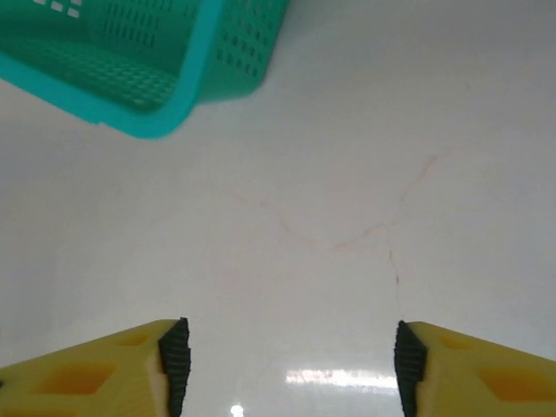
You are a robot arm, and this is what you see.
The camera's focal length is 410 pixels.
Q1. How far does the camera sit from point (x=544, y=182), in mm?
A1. 208

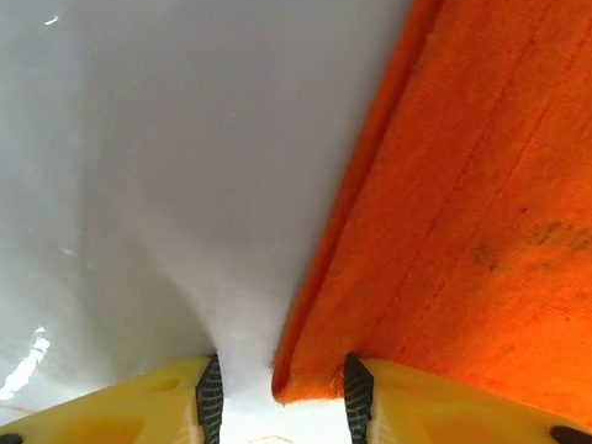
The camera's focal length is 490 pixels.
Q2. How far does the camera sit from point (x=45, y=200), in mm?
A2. 69

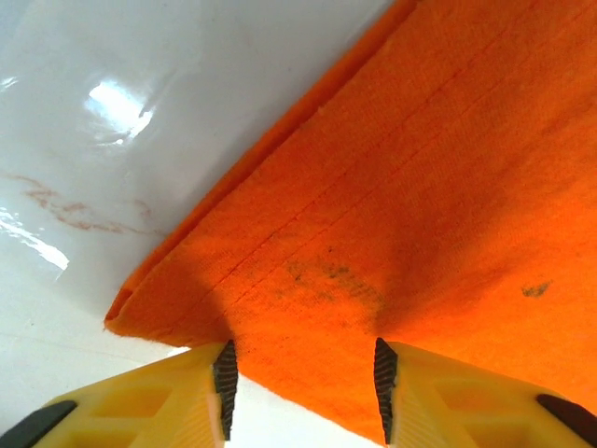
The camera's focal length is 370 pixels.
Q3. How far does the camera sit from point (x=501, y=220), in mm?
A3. 78

